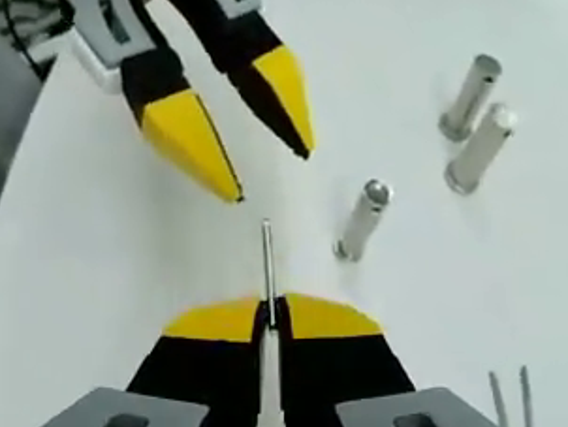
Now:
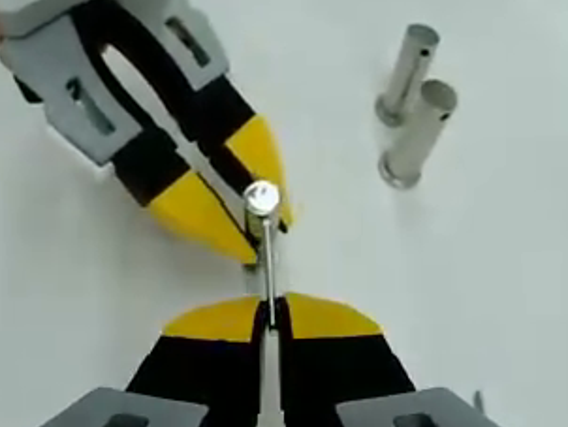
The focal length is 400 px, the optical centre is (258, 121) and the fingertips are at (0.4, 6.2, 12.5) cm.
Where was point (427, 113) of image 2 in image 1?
[489, 129]
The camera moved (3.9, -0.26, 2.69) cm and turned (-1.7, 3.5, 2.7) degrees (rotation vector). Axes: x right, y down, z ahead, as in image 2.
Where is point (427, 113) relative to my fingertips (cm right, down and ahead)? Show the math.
Match in image 1: (489, 129)
Lens distortion: too large to triangulate
Depth by eye ≈ 17.0 cm
Right of the camera ≈ 7.6 cm
Down from the camera ≈ -0.4 cm
Offset = (right, down, depth) − fingertips = (7.6, -0.4, 17.0) − (0.4, 6.2, 12.5) = (7.2, -6.6, 4.5) cm
Would closing now pinch that exact spot? no
